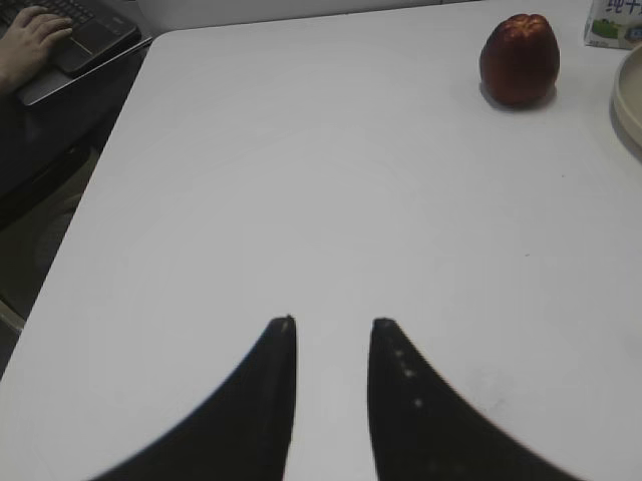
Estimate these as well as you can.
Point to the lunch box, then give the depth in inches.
I can't find the lunch box in this picture.
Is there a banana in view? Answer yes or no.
No
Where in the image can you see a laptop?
(83, 45)
